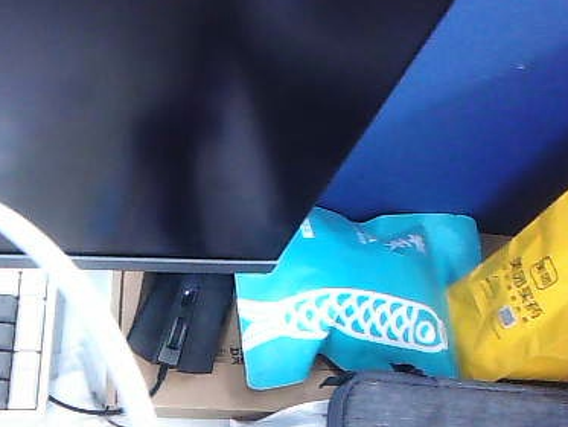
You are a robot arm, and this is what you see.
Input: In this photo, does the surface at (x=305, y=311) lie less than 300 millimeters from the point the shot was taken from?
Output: no
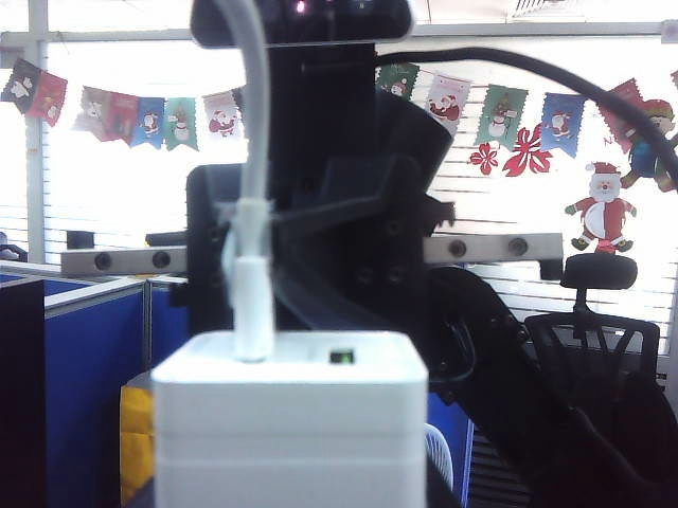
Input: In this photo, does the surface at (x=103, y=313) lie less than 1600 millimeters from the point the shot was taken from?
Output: yes
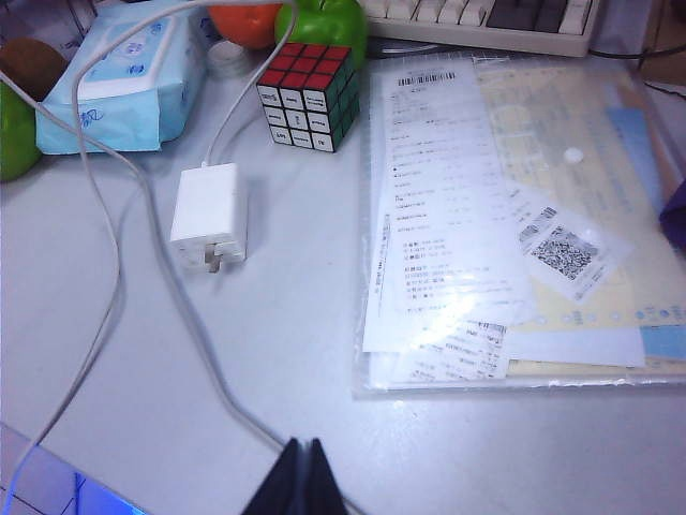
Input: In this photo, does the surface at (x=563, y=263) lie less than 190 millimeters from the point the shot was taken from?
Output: no
